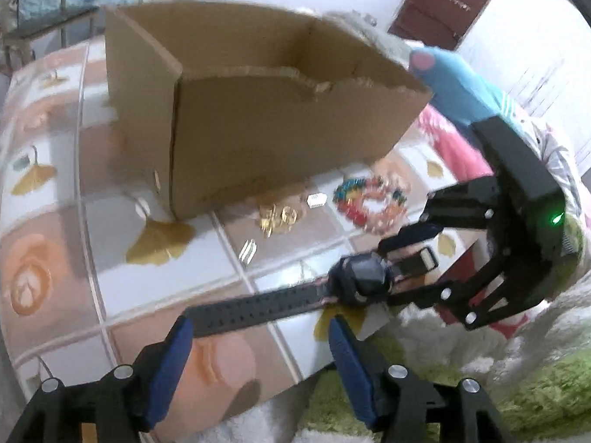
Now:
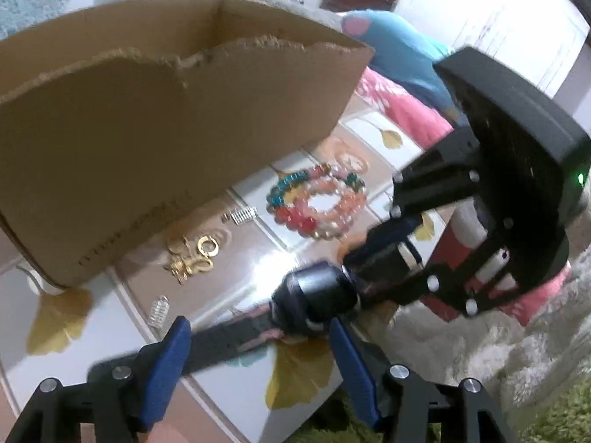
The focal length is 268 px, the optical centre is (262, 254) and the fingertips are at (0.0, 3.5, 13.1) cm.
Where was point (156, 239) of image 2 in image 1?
[251, 200]
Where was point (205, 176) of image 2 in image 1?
[294, 165]
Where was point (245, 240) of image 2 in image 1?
[315, 218]
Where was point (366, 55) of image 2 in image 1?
[427, 98]
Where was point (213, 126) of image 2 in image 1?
[316, 130]
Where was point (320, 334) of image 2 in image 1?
[362, 304]
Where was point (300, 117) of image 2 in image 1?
[369, 137]
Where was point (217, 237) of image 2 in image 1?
[296, 211]
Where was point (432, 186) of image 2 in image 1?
[456, 209]
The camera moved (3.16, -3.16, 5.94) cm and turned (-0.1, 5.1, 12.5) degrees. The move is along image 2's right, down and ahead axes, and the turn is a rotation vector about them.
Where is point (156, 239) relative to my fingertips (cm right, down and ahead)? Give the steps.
In image 1: (251, 200)
Lens distortion: too large to triangulate
Estimated depth ≈ 17.2 cm
Right of the camera ≈ -7.2 cm
Down from the camera ≈ -1.0 cm
Offset = (right, down, depth) - fingertips = (-7.2, -1.0, 17.2) - (0.0, 3.5, 13.1) = (-7.2, -4.5, 4.1) cm
Between the fingers? no
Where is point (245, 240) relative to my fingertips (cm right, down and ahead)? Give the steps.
In image 1: (315, 218)
Lens distortion: small
With the camera's turn undone = (315, 218) rotated by (0.1, -5.1, -12.5) degrees = (282, 210)
Parallax in x = 282 - 245 = 37 px
Pixels from centre = 282 - 262 = 20 px
Depth = (focal length × move right - pixels from centre × move ahead) / parallax = (268 × 3.16 - 20 × 5.94) / 37 = (846.88 - 118.8) / 37 = 728.08 / 37 = 19.7 cm
Right of the camera = (x - centre x) × depth / focal length = (245 - 262) × 19.7 / 268 = -1.2 cm
Down from the camera = (y - centre y) × depth / focal length = (240 - 254) × 19.7 / 268 = -1.0 cm
Offset = (right, down, depth) - fingertips = (-1.2, -1.0, 19.7) - (0.0, 3.5, 13.1) = (-1.2, -4.5, 6.6) cm
Between the fingers? no
